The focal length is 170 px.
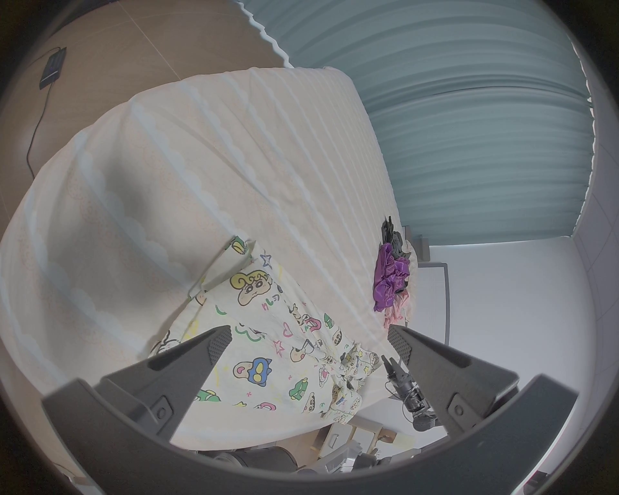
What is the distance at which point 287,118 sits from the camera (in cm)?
27.6

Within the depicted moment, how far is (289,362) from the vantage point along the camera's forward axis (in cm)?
21.7

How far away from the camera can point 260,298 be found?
184 mm

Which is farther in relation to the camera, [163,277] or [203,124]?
[203,124]

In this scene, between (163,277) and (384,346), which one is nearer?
(163,277)

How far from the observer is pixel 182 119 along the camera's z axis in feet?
0.438

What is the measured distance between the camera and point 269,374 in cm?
18.5

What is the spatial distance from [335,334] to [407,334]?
1.023ft

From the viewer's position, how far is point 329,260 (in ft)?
1.155

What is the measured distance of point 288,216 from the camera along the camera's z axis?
0.265m

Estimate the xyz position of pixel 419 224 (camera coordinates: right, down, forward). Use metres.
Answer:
(1.298, -0.272, 1.733)

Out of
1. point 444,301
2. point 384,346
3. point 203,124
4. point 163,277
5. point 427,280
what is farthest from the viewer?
point 427,280

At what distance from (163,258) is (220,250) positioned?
0.199 ft

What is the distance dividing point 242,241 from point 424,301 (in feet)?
6.294

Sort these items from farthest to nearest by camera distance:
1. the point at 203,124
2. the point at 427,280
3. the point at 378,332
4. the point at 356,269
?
the point at 427,280, the point at 378,332, the point at 356,269, the point at 203,124

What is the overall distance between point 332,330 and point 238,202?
1.028 ft

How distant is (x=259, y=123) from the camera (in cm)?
22.2

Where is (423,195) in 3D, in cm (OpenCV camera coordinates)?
(114.2, -51.9, 142.0)

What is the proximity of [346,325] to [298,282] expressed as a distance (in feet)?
0.743

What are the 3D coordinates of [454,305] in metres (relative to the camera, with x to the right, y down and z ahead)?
(1.474, 0.586, 1.304)

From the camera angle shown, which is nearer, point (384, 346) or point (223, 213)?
point (223, 213)

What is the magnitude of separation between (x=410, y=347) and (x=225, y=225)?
20.0 cm

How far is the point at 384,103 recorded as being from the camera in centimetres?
95.1
